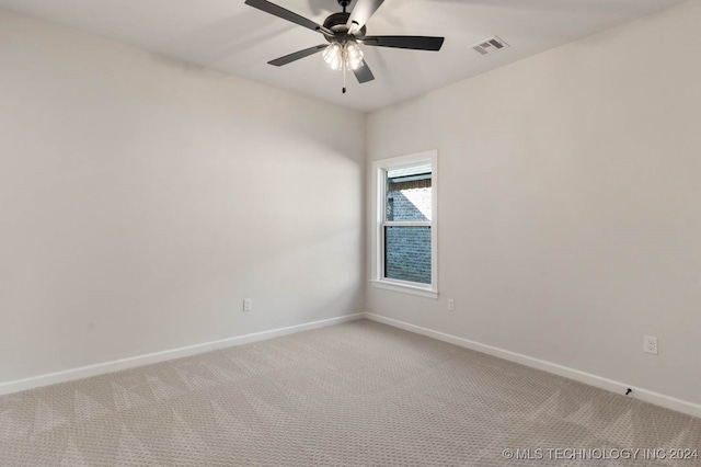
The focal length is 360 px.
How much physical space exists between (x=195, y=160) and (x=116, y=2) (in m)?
1.31

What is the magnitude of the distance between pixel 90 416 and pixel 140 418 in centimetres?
32

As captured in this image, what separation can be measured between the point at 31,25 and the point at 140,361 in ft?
8.93

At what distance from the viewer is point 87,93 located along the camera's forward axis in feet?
9.44

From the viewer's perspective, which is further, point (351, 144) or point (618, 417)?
point (351, 144)

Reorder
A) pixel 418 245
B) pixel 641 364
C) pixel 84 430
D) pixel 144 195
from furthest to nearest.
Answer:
pixel 418 245, pixel 144 195, pixel 641 364, pixel 84 430

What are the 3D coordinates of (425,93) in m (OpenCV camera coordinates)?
(0.84, -1.56, 4.04)

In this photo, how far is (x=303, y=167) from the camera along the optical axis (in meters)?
4.23

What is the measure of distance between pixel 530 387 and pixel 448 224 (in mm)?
1714

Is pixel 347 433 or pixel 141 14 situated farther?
pixel 141 14

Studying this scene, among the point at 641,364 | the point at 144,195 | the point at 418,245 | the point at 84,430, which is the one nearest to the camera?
the point at 84,430

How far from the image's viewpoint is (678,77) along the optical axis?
242 centimetres

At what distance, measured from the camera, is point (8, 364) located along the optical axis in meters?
2.58

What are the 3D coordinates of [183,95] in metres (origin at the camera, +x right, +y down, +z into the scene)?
(-1.55, -1.28, 3.36)

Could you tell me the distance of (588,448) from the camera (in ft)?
6.47

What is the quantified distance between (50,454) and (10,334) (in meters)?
1.20

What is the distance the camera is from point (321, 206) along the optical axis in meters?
4.38

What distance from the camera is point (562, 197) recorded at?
299 cm

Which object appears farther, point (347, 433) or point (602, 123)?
point (602, 123)

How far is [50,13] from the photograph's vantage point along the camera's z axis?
2.61m

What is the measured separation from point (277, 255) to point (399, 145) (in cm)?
196

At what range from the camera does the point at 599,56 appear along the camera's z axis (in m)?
2.77

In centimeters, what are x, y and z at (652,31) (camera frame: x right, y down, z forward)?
(211, -141, 253)
